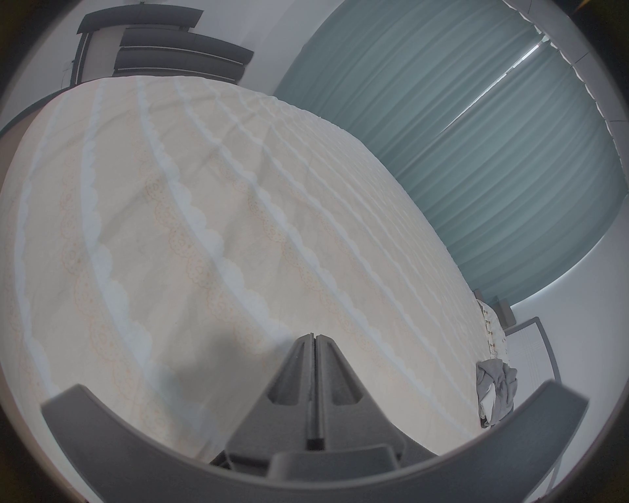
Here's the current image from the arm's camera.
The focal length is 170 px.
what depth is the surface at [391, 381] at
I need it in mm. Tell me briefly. 150 mm.
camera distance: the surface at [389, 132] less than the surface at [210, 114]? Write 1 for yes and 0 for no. 0
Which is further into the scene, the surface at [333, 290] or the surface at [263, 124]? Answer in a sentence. That's the surface at [263, 124].
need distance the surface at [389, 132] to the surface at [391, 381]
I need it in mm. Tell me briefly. About 1619 mm, straight-line.
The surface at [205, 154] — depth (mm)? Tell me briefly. About 158 mm from the camera.
